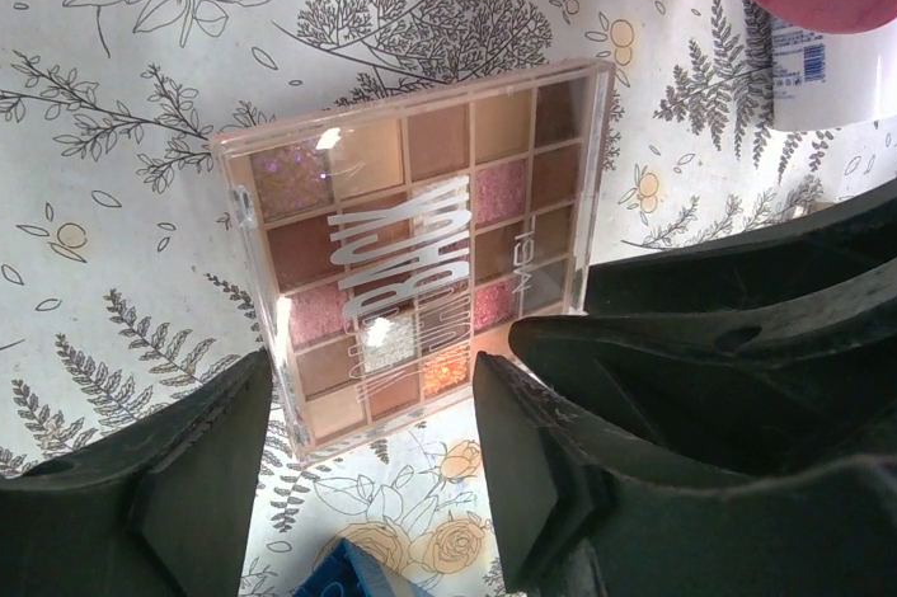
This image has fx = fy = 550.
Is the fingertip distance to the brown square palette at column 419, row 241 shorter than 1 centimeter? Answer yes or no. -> No.
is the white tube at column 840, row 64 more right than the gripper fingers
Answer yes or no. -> Yes.
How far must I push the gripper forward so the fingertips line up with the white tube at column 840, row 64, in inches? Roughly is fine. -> 5
